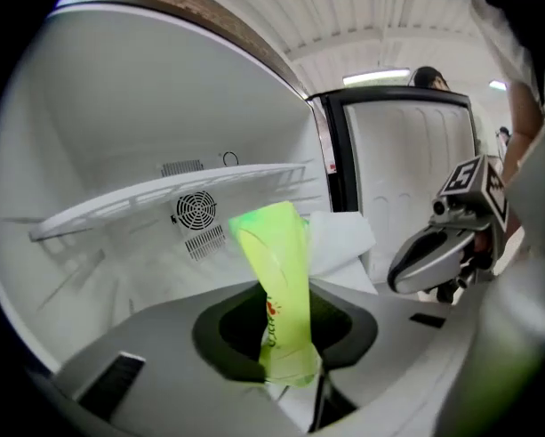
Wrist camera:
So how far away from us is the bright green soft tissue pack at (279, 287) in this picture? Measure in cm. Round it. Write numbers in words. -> eight centimetres
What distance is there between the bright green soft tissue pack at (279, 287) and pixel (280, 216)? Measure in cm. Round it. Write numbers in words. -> five centimetres
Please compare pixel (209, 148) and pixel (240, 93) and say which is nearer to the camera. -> pixel (240, 93)
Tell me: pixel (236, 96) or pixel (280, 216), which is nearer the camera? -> pixel (280, 216)
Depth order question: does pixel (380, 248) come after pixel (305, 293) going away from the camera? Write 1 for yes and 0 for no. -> 1
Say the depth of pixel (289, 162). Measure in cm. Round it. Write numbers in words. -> twenty-nine centimetres
